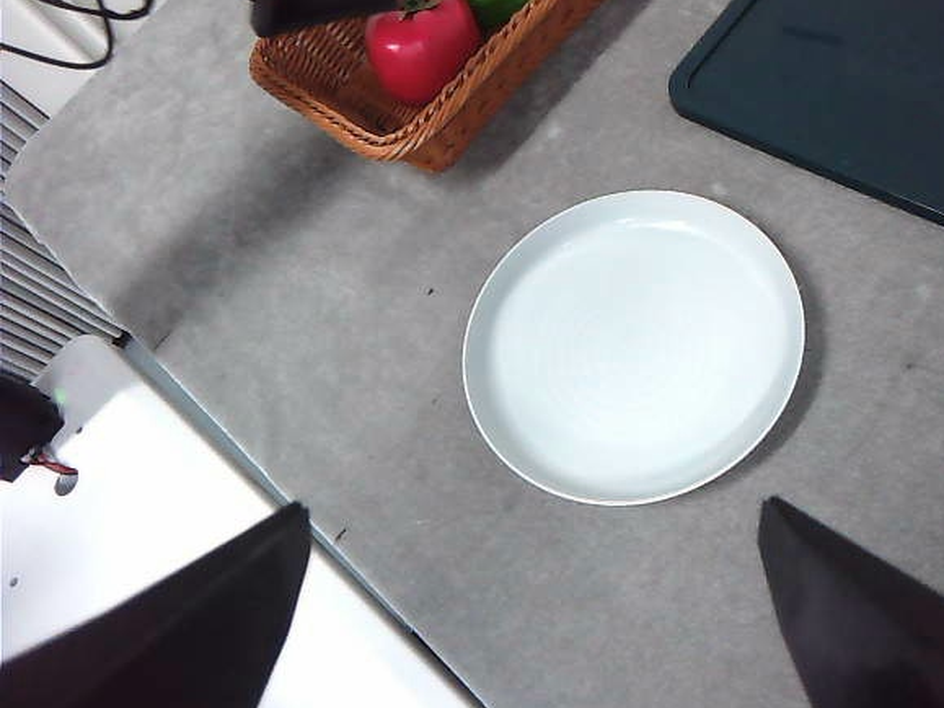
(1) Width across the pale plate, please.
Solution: Roughly 18.5 centimeters.
